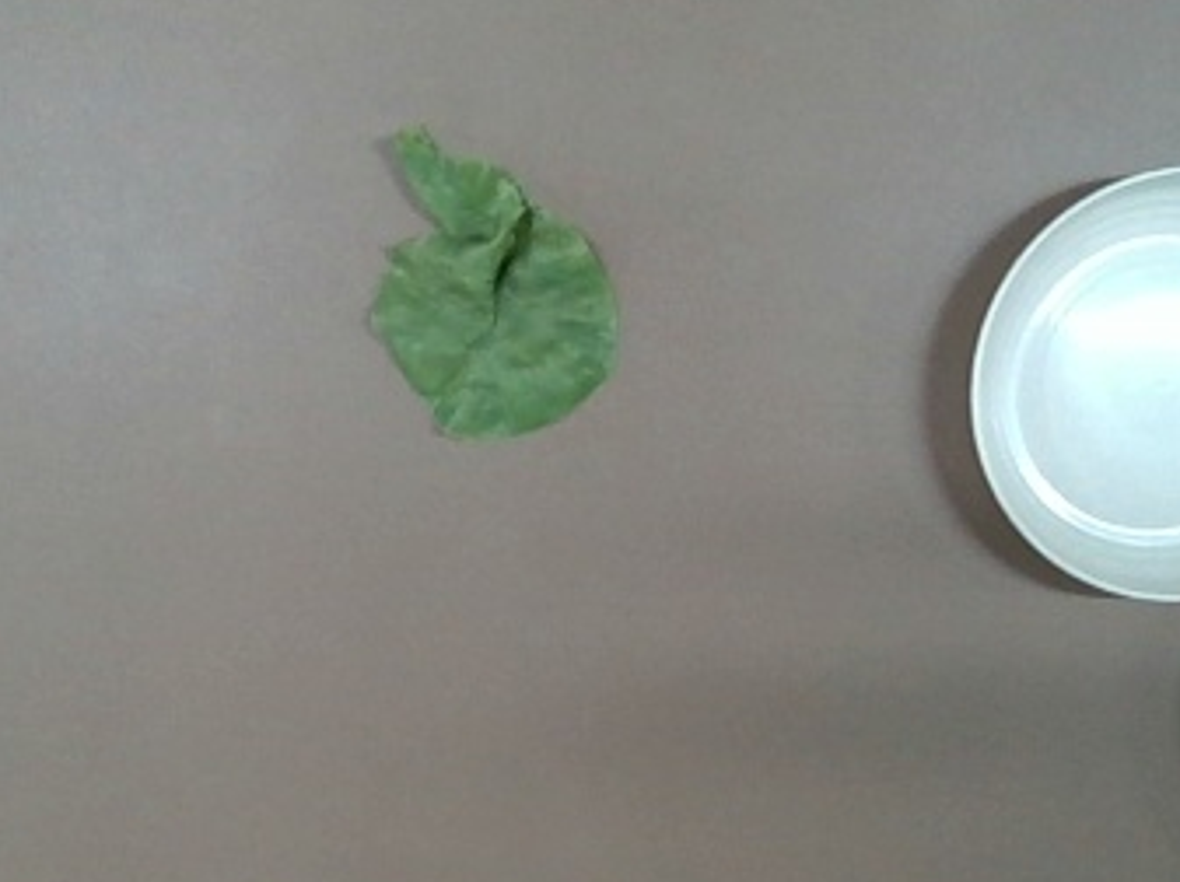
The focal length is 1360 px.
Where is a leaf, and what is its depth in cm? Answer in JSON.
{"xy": [498, 306], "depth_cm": 62.5}
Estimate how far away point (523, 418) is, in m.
0.63
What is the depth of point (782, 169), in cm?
62.4
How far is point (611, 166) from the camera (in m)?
0.62
